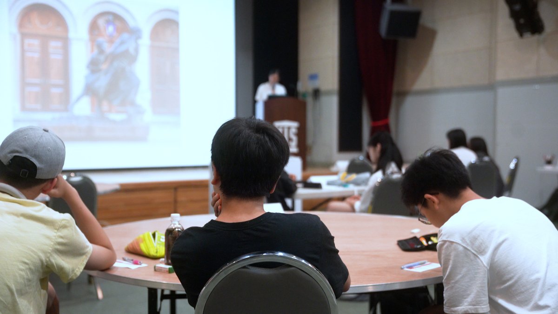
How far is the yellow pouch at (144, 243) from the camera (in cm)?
167.7
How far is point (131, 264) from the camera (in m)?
1.547
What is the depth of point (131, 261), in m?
1.585
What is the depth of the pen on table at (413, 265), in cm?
156.1
